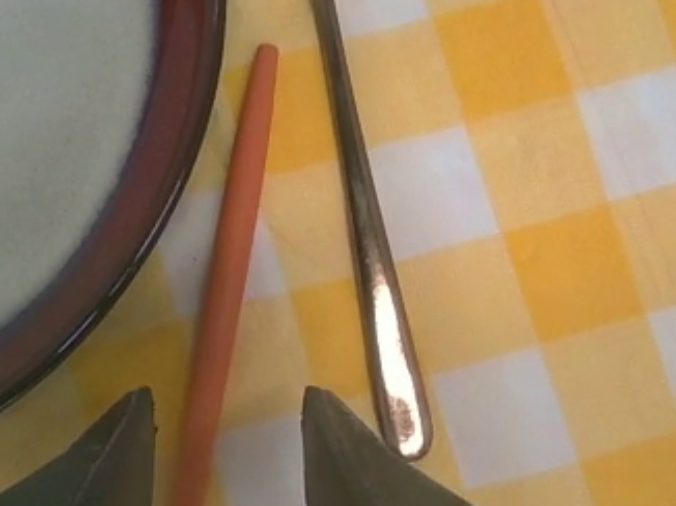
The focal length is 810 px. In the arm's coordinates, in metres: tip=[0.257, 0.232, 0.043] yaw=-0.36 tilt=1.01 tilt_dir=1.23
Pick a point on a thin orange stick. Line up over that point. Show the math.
Thin orange stick: at (216, 409)
Spot straight below the gripper: (232, 411)
Gap right in the image ≈ -0.004 m
Gap up in the image ≈ 0.001 m
Image right, in the arm's axes = (cos(yaw), sin(yaw)) = (cos(-0.36), sin(-0.36)) = (0.936, -0.352)
Image up, in the arm's axes = (-sin(yaw), cos(yaw)) = (0.352, 0.936)
Move = gap right × image right + gap up × image up = -0.004 × (0.936, -0.352) + 0.001 × (0.352, 0.936) = (-0.003, 0.002) m
New position = tip + move = (0.257, 0.232) + (-0.003, 0.002) = (0.254, 0.234) m
Length of the move = √((-0.003)² + 0.002²) = 0.004 m
Lined up before moving (within 0.02 m)? 0.004 < 0.02, so yes
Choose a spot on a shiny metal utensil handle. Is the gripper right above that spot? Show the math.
Shiny metal utensil handle: at (357, 202)
Spot straight below the gripper: (232, 411)
Gap right in the image ≈ 0.027 m
Gap up in the image ≈ 0.045 m
Image right, in the arm's axes = (cos(yaw), sin(yaw)) = (cos(-0.36), sin(-0.36)) = (0.936, -0.352)
Image up, in the arm's axes = (-sin(yaw), cos(yaw)) = (0.352, 0.936)
Move = gap right × image right + gap up × image up = 0.027 × (0.936, -0.352) + 0.045 × (0.352, 0.936) = (0.041, 0.033) m
New position = tip + move = (0.257, 0.232) + (0.041, 0.033) = (0.298, 0.265) m
Length of the move = √(0.041² + 0.033²) = 0.053 m
Lined up (within 0.02 m)? 0.053 ≥ 0.02, so no
